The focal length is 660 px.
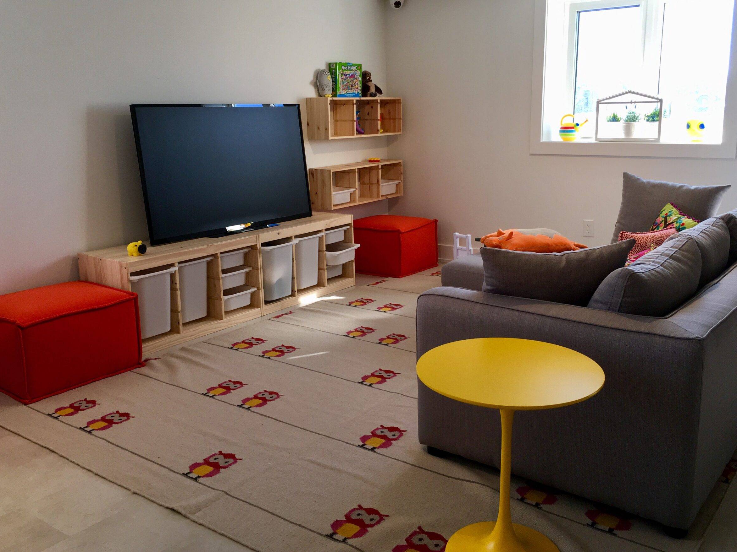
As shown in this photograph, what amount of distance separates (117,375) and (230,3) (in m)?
2.42

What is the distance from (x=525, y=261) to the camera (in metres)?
2.09

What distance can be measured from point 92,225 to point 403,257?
225 cm

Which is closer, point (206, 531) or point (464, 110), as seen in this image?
point (206, 531)

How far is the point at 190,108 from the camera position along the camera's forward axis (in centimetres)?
375

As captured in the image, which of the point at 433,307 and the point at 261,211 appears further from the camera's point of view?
the point at 261,211

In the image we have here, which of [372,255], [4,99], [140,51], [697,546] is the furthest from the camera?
[372,255]

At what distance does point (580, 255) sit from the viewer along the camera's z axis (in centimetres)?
205

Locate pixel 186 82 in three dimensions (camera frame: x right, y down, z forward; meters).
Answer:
(-1.09, -1.16, 3.96)

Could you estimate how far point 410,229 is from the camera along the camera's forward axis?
499 centimetres

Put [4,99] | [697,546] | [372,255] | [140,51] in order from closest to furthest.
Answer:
[697,546] < [4,99] < [140,51] < [372,255]

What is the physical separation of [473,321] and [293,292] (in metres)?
2.42

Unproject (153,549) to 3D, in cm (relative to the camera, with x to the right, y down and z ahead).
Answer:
(-61, 78, 188)

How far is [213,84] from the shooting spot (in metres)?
4.11

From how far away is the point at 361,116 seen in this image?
5.32 m

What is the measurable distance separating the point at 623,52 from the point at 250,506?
4.06 meters

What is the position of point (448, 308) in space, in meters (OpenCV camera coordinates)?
(0.26, 0.11, 2.15)

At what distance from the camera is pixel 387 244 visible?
4979 mm

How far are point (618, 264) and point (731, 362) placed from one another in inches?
16.9

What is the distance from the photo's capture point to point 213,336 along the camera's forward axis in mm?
3760

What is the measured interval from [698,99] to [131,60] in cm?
361

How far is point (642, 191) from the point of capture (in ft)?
11.9
